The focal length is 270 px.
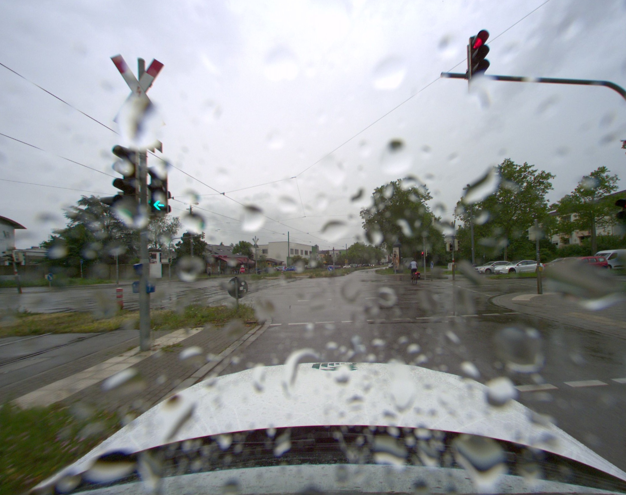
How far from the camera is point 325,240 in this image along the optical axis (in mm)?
32251

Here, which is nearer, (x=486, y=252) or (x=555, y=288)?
(x=555, y=288)

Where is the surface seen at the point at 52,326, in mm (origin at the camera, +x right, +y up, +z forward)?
(-7124, -2147, 7969)

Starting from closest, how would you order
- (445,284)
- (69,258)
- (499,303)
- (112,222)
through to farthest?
1. (499,303)
2. (445,284)
3. (69,258)
4. (112,222)

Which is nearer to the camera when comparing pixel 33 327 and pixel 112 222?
pixel 33 327

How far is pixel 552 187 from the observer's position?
31767 millimetres

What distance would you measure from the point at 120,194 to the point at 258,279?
26708 millimetres

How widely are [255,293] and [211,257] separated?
43.2 meters

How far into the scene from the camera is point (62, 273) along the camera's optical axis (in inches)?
1534

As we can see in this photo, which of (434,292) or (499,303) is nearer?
(499,303)

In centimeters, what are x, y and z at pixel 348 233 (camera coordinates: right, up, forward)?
(431, 161, 3198)

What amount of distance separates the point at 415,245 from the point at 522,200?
1963 centimetres

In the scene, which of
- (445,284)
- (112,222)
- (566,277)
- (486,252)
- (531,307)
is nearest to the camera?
(531,307)

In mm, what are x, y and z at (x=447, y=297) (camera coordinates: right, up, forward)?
(5814, -2122, 11352)

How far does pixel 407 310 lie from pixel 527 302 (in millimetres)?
4705

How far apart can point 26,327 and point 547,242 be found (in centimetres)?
8919

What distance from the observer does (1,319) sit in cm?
922

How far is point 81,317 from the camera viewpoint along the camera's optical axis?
913cm

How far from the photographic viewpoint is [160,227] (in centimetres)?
4557

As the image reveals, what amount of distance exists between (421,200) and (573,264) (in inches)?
1073

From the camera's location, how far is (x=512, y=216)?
127 ft

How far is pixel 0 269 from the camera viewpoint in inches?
1524

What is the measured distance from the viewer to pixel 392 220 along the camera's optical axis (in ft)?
147
